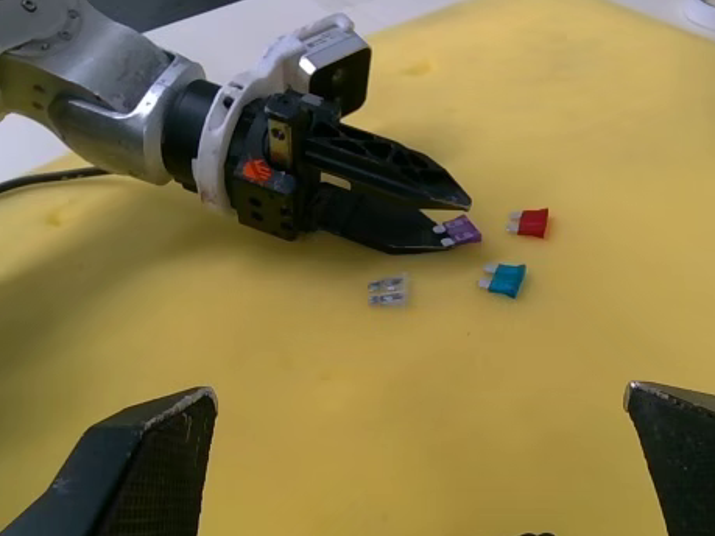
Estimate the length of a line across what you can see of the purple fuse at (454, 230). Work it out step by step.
Real size ≈ 1.8 cm
Edges: (438, 233), (477, 228)
Size in the image = √((477 - 438)² + (233 - 228)²) = 39 px
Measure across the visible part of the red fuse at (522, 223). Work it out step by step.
Real size ≈ 1.7 cm
Edges: (508, 223), (547, 223)
Size in the image = 547 - 508 = 39 px
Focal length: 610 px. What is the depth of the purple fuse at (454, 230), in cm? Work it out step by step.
Depth = focal length · real size / size in the image = 610 · 1.8 / 39 = 28.2 cm
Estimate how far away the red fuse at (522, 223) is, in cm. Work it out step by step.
Depth = focal length · real size / size in the image = 610 · 1.7 / 39 = 26.6 cm
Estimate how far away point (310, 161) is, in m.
0.256
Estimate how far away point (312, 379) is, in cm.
23.4
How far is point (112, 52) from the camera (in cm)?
26.5
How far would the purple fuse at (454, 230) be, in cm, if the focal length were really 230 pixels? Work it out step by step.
Depth = focal length · real size / size in the image = 230 · 1.8 / 39 = 10.6 cm
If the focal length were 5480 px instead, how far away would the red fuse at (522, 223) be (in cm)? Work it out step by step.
Depth = focal length · real size / size in the image = 5480 · 1.7 / 39 = 238.9 cm
